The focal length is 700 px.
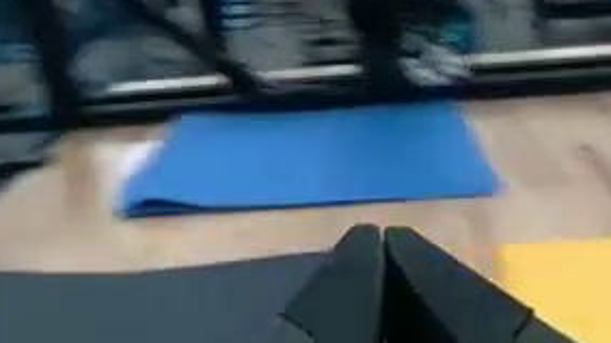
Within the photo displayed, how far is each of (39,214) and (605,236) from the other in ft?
1.423

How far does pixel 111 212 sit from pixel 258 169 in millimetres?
130

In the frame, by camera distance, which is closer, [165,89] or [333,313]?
[333,313]

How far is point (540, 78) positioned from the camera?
0.748 m

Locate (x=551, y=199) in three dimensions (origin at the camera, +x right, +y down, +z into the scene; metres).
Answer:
(0.183, 0.020, 0.516)

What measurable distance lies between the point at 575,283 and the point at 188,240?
0.266 metres

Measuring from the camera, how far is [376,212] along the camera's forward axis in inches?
20.71

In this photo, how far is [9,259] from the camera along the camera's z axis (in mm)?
512

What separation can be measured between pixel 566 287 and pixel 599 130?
0.893 feet

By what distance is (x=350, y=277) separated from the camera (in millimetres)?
85

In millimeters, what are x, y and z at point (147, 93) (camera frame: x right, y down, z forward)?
(-183, -91, 819)

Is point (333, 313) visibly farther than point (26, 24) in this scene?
No

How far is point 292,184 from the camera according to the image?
22.90 inches

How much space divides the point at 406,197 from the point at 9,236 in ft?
1.012

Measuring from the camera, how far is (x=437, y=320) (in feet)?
0.243

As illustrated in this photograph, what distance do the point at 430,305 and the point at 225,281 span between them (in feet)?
1.264

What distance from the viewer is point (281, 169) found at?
2.012 feet

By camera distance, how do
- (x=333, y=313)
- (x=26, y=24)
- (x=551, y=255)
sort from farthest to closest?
1. (x=26, y=24)
2. (x=551, y=255)
3. (x=333, y=313)

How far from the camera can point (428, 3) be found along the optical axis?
0.727 meters

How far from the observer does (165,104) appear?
0.795m

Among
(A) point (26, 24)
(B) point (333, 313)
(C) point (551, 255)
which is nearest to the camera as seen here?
(B) point (333, 313)

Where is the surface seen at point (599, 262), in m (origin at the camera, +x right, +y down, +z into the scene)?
(0.183, 0.056, 0.432)
